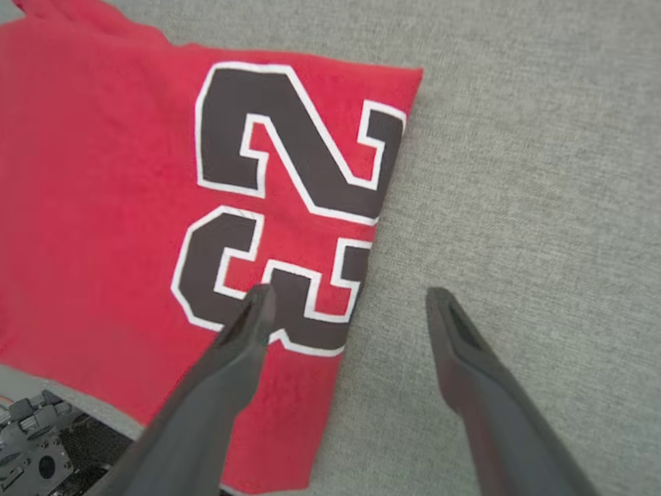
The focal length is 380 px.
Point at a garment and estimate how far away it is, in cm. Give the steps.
Pixel: (88, 193)
Edges: (108, 402), (205, 47)
Span in the image = sqrt((205 - 108)^2 + (402 - 47)^2) = 368 px
Physical span ≈ 15.3 cm
Distance = focal length * physical span / span in the image = 380 * 15.3 / 368 = 15.8 cm
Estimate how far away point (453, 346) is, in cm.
8.4
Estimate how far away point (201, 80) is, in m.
0.13
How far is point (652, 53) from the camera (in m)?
0.13
